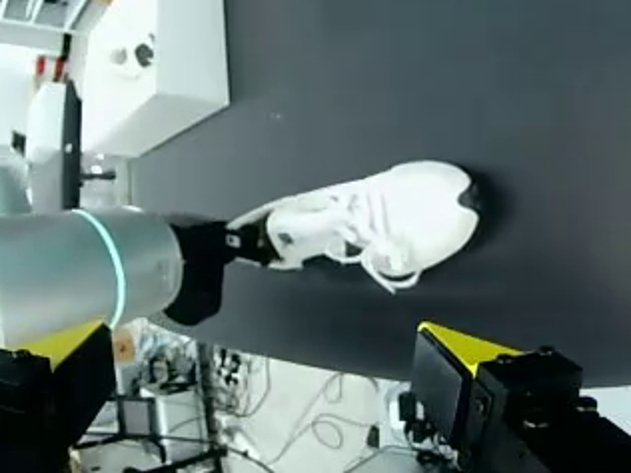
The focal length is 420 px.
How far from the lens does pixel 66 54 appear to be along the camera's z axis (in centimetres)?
428.8

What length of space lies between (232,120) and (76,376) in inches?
24.48

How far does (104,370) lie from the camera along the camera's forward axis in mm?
105

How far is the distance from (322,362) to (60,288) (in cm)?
38.2

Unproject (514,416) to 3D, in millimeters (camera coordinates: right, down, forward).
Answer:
(40, 37, 72)

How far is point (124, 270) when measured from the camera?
274 mm

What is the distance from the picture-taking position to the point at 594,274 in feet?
1.05

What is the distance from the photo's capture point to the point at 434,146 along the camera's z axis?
42.6cm

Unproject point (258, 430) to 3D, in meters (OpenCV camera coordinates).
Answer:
(-0.245, 0.929, 1.855)

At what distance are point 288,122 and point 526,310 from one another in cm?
39.1

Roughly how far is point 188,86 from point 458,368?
0.62 meters

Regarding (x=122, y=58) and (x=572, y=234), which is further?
(x=122, y=58)

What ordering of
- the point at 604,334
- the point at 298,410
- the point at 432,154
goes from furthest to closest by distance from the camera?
1. the point at 298,410
2. the point at 432,154
3. the point at 604,334

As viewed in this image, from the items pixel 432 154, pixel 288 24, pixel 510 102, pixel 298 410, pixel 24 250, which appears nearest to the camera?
pixel 24 250

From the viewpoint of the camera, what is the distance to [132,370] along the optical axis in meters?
2.33

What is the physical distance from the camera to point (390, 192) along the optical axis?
390 millimetres

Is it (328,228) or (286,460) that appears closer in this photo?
(328,228)

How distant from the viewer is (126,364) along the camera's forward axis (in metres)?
2.34

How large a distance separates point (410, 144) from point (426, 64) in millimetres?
90

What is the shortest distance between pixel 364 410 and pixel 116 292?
4.452 feet

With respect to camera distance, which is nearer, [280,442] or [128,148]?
[128,148]

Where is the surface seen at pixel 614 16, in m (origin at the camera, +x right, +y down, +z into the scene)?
(0.284, -0.184, 0.278)

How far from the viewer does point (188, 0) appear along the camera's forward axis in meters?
0.61
